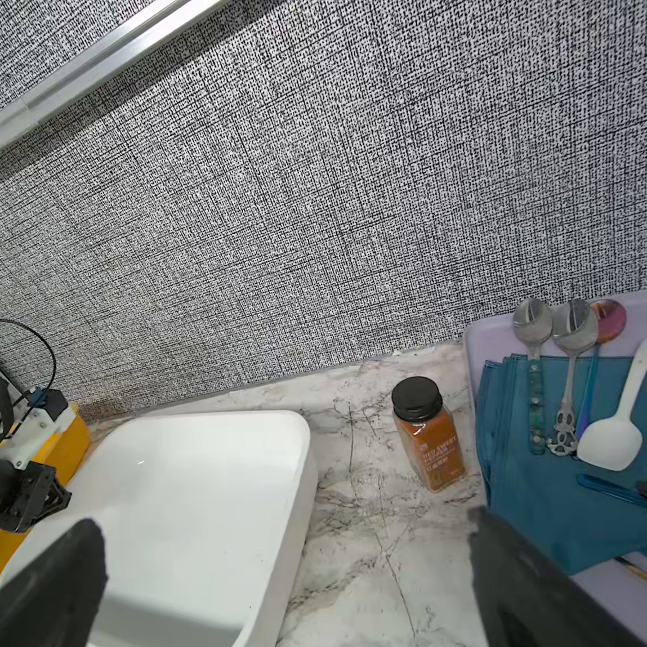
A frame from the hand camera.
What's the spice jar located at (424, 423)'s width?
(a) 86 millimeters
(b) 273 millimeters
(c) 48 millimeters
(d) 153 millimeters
c
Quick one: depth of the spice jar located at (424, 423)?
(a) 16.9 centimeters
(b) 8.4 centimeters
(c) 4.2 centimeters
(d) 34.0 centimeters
d
